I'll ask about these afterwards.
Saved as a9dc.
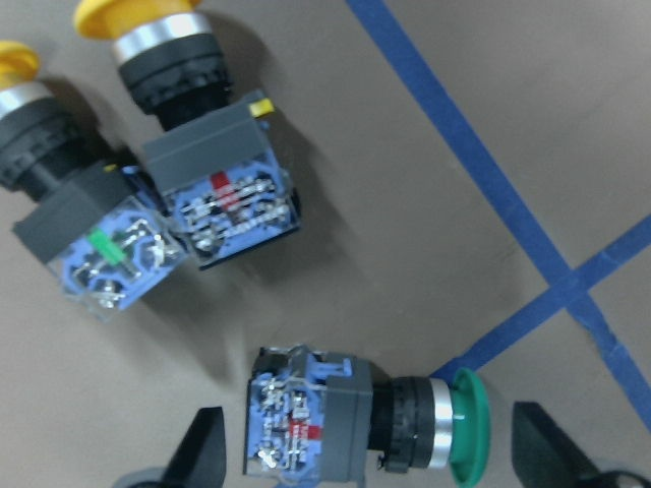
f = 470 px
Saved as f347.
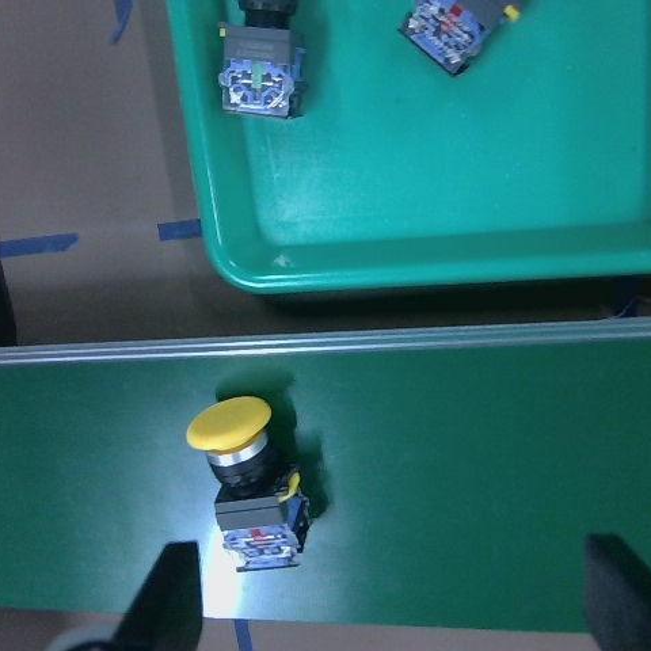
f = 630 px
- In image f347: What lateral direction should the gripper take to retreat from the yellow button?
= right
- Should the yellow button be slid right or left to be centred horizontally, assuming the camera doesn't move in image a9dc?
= right
